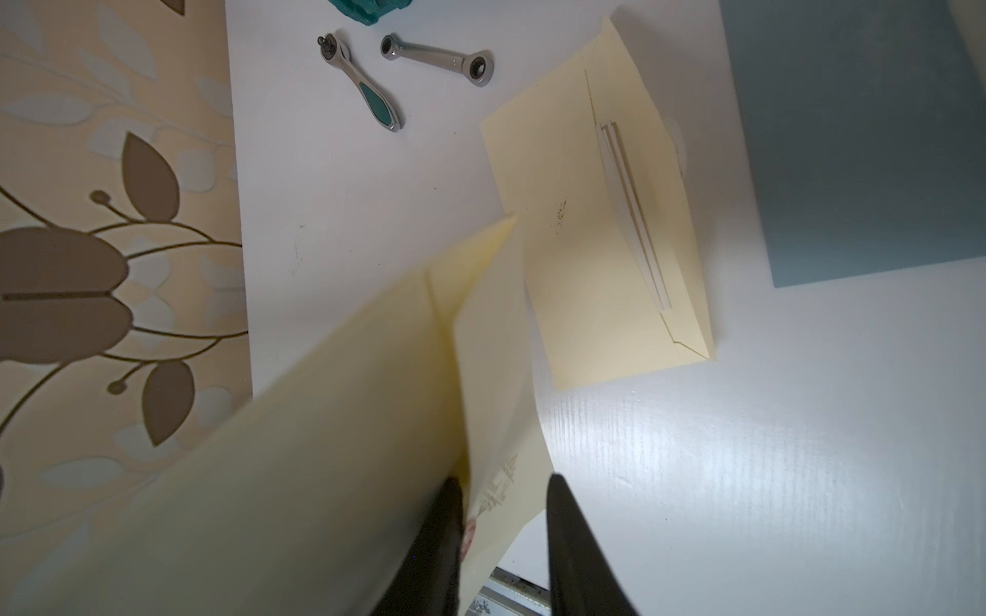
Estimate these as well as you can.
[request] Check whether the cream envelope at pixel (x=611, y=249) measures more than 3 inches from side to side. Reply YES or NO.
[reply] YES
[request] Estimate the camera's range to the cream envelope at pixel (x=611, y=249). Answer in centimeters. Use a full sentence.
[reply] From the viewpoint of this photo, the cream envelope at pixel (x=611, y=249) is 24.7 centimeters away.
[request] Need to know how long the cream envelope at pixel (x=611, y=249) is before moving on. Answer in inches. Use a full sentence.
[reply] The estimated length of the cream envelope at pixel (x=611, y=249) is 8.6 inches.
